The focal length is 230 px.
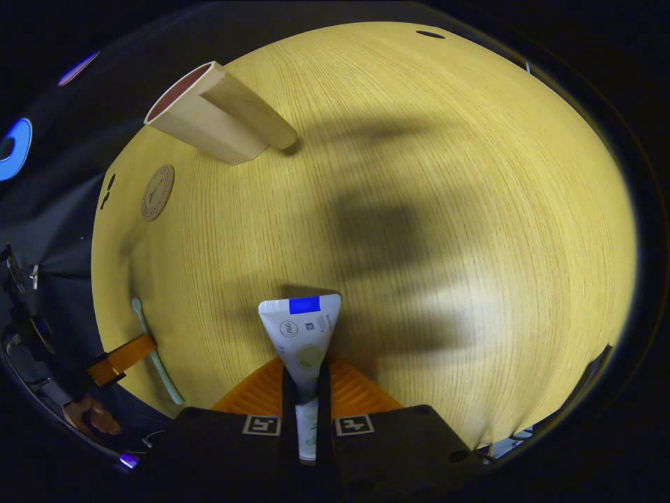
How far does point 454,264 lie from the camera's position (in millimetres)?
114

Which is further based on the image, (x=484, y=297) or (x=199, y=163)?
(x=199, y=163)

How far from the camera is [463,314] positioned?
10.8 cm

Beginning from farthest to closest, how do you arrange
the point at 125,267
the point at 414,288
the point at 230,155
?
1. the point at 125,267
2. the point at 230,155
3. the point at 414,288

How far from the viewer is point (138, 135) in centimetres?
34.7

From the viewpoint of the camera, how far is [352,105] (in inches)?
5.82

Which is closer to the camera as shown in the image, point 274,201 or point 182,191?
point 274,201

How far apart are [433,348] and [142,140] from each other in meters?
0.67

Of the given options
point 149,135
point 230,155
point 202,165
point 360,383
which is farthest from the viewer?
point 149,135

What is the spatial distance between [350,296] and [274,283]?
0.05 m

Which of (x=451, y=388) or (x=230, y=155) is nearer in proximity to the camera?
(x=451, y=388)

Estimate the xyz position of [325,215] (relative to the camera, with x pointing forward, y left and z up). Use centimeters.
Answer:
(14.2, 0.6, 2.6)

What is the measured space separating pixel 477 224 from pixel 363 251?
7.3 cm

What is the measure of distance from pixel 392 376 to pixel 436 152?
0.531 ft

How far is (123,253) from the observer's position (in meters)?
0.25

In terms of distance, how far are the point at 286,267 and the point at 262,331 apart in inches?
2.19

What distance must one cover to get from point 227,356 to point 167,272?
12.5 cm

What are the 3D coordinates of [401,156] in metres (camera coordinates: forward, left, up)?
(0.131, -0.046, 0.070)

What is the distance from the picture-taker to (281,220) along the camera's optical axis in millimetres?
151

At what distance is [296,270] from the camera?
0.14m

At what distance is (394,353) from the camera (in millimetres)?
116

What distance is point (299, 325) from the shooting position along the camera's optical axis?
10.9 cm

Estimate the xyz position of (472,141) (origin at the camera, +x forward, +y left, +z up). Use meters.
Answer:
(0.116, -0.100, 0.086)
